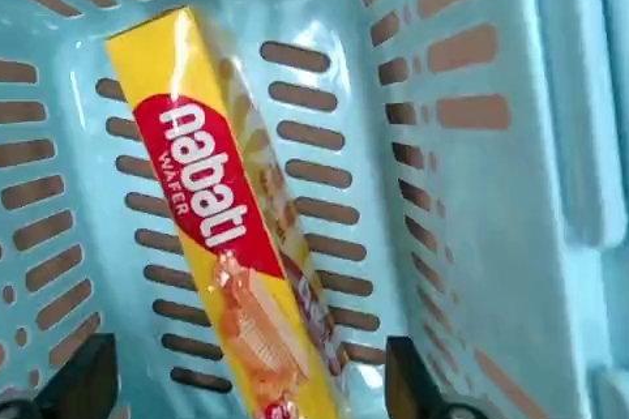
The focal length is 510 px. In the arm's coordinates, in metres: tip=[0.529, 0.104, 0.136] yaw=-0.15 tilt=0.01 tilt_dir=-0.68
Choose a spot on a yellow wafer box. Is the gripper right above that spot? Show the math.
Yellow wafer box: at (225, 295)
Spot straight below the gripper: (259, 298)
Error right in the image ≈ -0.013 m
Error up in the image ≈ 0.001 m
Image right, in the arm's axes = (cos(yaw), sin(yaw)) = (cos(-0.15), sin(-0.15)) = (0.989, -0.149)
Image up, in the arm's axes = (-sin(yaw), cos(yaw)) = (0.149, 0.989)
Move = error right × image right + error up × image up = -0.013 × (0.989, -0.149) + 0.001 × (0.149, 0.989) = (-0.013, 0.003) m
Goal = tip + move = (0.529, 0.104) + (-0.013, 0.003) = (0.516, 0.107) m
Distance to move = √((-0.013)² + 0.003²) = 0.013 m
Lined up (within 0.02 m)? 0.013 < 0.02, so yes
